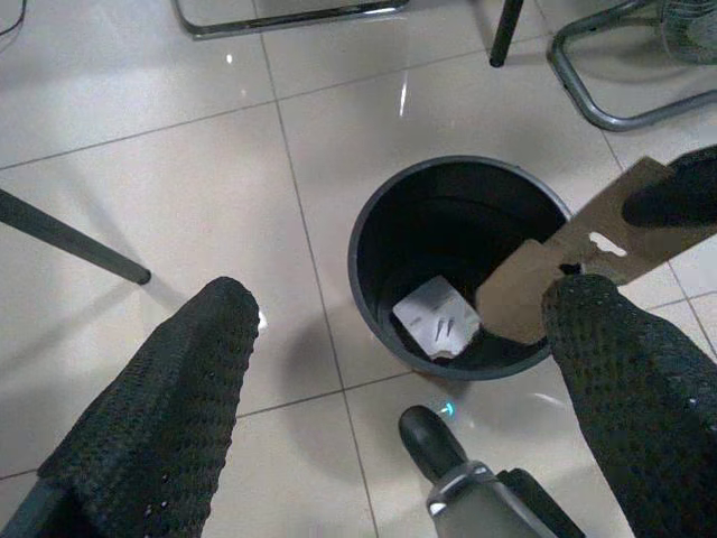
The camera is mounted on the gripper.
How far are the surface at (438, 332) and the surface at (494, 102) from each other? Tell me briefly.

About 447 mm apart.

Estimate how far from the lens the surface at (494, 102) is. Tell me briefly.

834 mm.

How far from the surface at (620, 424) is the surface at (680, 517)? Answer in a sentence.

That's roughly 14 mm.

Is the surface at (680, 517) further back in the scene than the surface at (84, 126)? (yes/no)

no

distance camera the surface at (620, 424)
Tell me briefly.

Somewhere near 73 mm.

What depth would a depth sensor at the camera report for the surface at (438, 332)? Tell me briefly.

Estimated at 671 mm.

